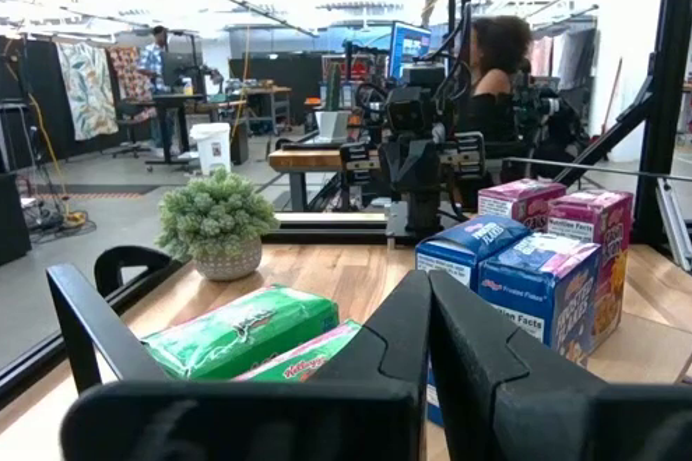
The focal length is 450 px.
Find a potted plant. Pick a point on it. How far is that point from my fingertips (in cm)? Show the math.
Where the fingertips would meet: at (432, 292), depth ≈ 11.0 cm
Potted plant: at (217, 217), depth ≈ 57.5 cm
Ahead = object depth - fingertip depth = 57.5 - 11.0 = 46.5 cm
Right of the fingertips ≈ -23.0 cm
Down from the fingertips ≈ -1.4 cm
Straight-line distance = √(ahead² + right² + down²) = √(46.5² + (-23.0)² + (-1.4)²) = 51.9 cm
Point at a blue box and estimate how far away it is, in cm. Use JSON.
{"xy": [537, 285], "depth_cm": 22.5}
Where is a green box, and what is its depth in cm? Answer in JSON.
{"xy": [211, 348], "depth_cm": 16.5}
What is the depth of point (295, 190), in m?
1.895
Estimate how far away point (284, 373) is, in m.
0.150
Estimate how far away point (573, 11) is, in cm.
443.0
